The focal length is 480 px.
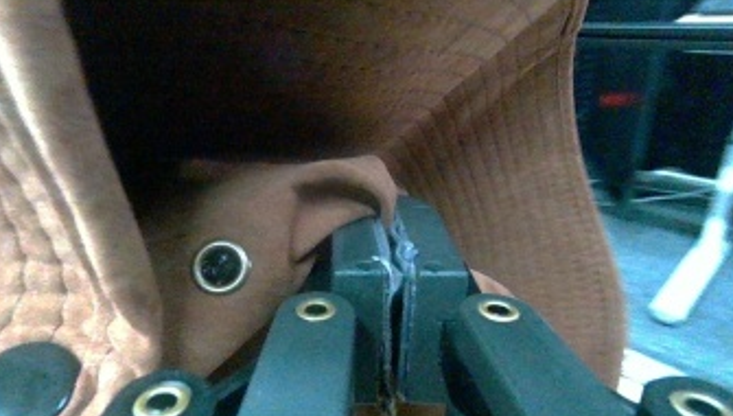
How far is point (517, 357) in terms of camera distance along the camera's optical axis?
2.47 inches

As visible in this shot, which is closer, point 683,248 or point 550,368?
point 550,368

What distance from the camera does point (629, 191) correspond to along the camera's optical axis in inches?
70.50

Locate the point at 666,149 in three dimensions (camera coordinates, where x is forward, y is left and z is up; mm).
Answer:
(1807, -1086, 210)

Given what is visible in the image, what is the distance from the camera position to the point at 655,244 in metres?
1.615

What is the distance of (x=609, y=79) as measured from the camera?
166.9cm

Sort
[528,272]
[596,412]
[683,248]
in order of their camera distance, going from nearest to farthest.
[596,412]
[528,272]
[683,248]

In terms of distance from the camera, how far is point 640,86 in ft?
5.286

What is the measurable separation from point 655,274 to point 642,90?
1.957 ft

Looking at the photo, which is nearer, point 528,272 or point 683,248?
point 528,272

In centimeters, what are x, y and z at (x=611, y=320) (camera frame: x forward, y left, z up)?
(16.8, -8.3, -3.9)

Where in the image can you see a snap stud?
(222,266)

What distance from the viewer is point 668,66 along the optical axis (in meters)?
1.667

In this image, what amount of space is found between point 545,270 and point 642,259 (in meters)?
1.611

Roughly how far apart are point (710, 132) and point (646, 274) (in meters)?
0.597

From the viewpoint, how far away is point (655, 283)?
1450mm

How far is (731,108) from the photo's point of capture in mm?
1612

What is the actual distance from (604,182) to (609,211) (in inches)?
4.21
